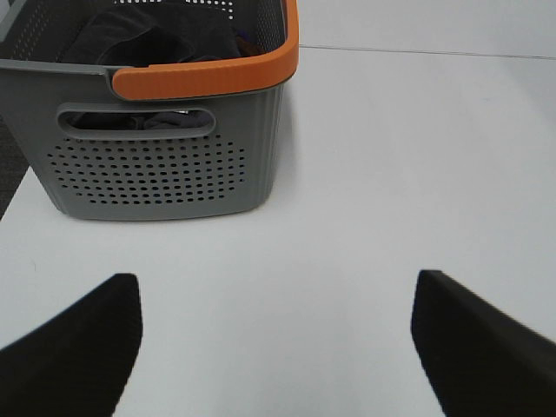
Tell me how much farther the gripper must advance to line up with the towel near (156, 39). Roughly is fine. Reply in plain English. Ignoring sideways offset, the towel near (156, 39) is ahead of the fingertips along the gripper's pointing direction by 42 cm.
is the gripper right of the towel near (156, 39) Yes.
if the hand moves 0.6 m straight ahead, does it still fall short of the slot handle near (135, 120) No.
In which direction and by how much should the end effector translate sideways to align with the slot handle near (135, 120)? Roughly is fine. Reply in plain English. The arm's lateral step to align the jaws with the slot handle near (135, 120) is 13 cm left.
